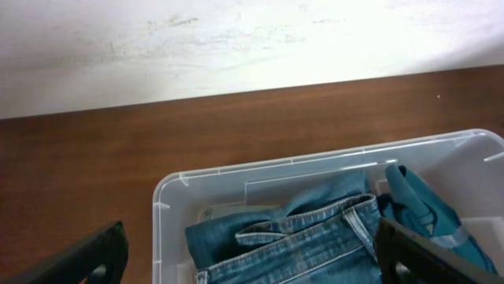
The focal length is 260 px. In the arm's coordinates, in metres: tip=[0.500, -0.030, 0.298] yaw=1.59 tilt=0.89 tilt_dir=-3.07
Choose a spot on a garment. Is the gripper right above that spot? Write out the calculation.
Garment: pixel (298, 243)
Going straight down, the gripper lands at: (261, 251)
Offset right in the picture ~ 0.039 m
Offset up in the picture ~ 0.008 m
Picture right, in the arm's axes = (cos(yaw), sin(yaw)) = (cos(1.59), sin(1.59)) = (-0.019, 1.000)
Picture up, in the arm's axes = (-sin(yaw), cos(yaw)) = (-1.000, -0.019)
Move = offset right * picture right + offset up * picture up = 0.039 * (-0.019, 1.000) + 0.008 * (-1.000, -0.019) = (-0.009, 0.039) m
Target = tip + move = (0.500, -0.030) + (-0.009, 0.039) = (0.491, 0.009) m
Distance to move = sqrt((-0.009)**2 + 0.039**2) = 0.040 m
Lined up (within 0.02 m)? 0.040 >= 0.02, so no
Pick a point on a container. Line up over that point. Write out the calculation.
Container: pixel (455, 158)
Going straight down, the gripper lands at: (261, 251)
Offset right in the picture ~ 0.243 m
Offset up in the picture ~ 0.109 m
Picture right, in the arm's axes = (cos(yaw), sin(yaw)) = (cos(1.59), sin(1.59)) = (-0.019, 1.000)
Picture up, in the arm's axes = (-sin(yaw), cos(yaw)) = (-1.000, -0.019)
Move = offset right * picture right + offset up * picture up = 0.243 * (-0.019, 1.000) + 0.109 * (-1.000, -0.019) = (-0.114, 0.241) m
Target = tip + move = (0.500, -0.030) + (-0.114, 0.241) = (0.386, 0.211) m
Distance to move = sqrt((-0.114)**2 + 0.241**2) = 0.267 m
Lined up already (within 0.02 m)? 0.267 >= 0.02, so no
